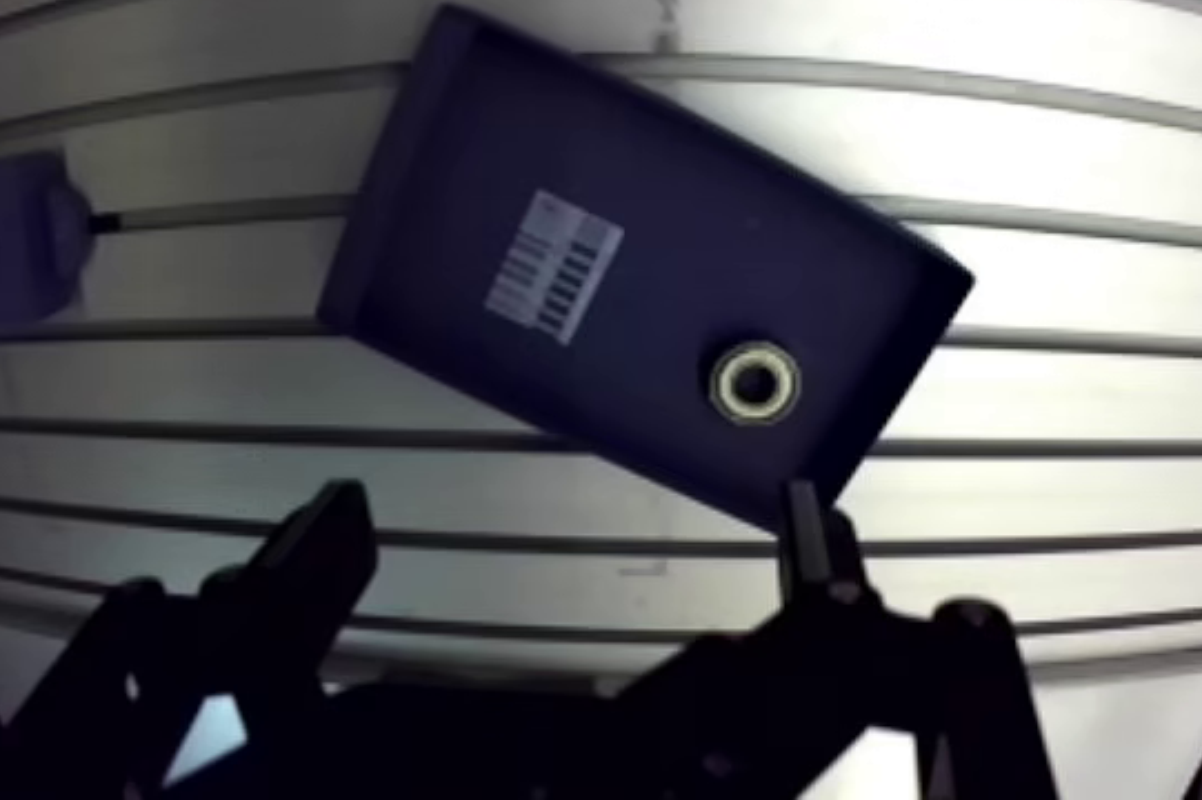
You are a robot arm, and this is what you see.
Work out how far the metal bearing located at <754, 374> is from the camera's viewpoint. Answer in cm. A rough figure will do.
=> 33 cm
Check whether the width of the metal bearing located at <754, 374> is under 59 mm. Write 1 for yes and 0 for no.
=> 1
